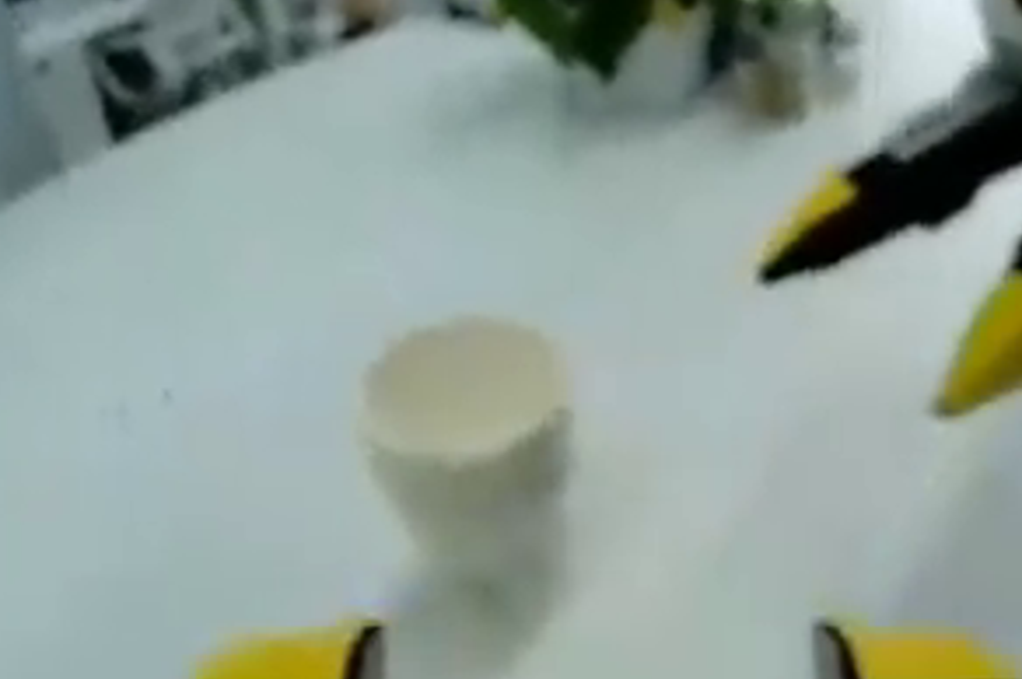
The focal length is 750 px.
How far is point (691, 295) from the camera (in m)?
0.478
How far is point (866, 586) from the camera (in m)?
0.291
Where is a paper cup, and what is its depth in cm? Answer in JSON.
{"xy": [470, 414], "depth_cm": 23.9}
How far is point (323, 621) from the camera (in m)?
0.290
